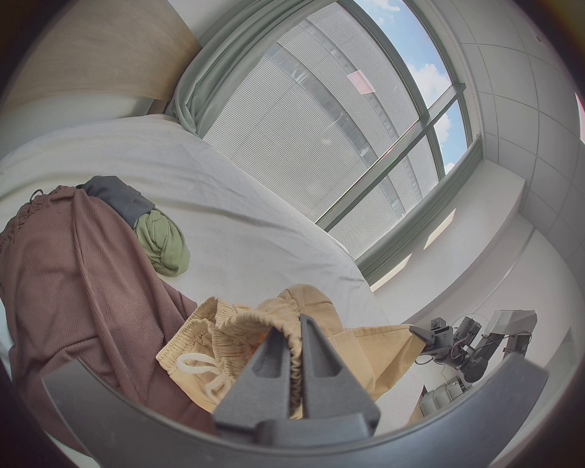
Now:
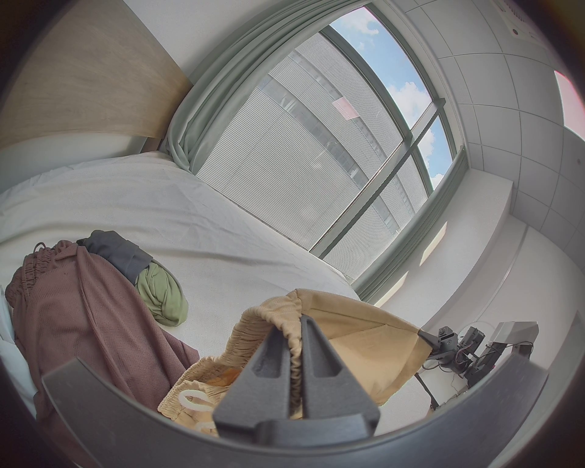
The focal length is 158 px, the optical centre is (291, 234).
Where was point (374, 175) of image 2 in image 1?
[383, 154]
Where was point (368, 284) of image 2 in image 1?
[371, 262]
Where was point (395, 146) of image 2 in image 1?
[409, 125]
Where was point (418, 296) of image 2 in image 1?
[419, 279]
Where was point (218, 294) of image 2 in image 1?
[222, 249]
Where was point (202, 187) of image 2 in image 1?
[208, 149]
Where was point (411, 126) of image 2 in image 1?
[429, 106]
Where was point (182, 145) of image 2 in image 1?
[189, 107]
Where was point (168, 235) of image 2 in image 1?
[172, 188]
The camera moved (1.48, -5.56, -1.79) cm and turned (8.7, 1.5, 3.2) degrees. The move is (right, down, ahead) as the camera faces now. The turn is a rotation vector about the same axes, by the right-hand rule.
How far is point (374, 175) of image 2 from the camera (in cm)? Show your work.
Same point in image 1: (383, 154)
Lens distortion: too large to triangulate
Depth by eye ≈ 146.3 cm
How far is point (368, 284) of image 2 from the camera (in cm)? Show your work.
Same point in image 1: (371, 262)
Lens distortion: too large to triangulate
Depth by eye ≈ 181.9 cm
